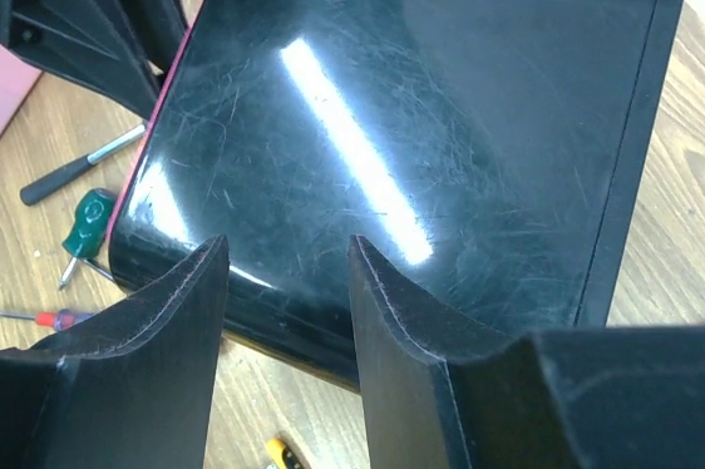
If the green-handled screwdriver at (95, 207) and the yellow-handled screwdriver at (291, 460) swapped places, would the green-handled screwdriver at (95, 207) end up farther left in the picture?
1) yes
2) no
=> 2
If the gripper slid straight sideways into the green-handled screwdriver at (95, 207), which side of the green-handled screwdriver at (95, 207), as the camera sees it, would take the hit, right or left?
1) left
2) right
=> 2
